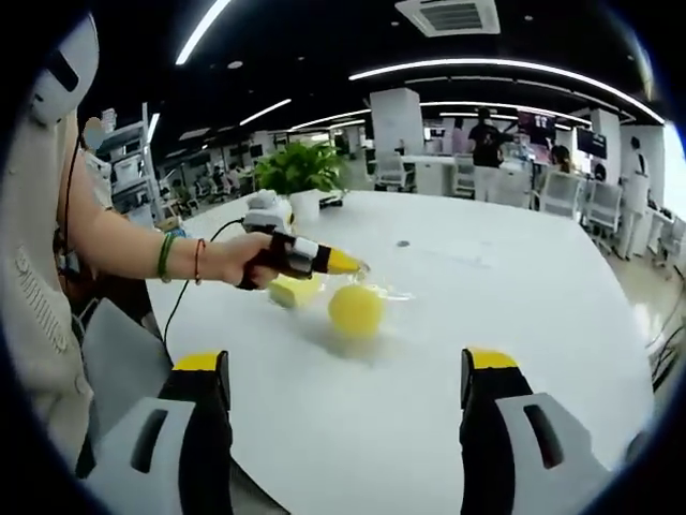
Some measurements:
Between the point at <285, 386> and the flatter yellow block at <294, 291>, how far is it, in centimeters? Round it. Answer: Approx. 19 centimeters
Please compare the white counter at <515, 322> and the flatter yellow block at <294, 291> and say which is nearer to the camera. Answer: The white counter
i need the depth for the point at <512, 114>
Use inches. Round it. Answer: Approx. 150 inches
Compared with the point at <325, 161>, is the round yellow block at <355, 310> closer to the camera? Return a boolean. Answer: True
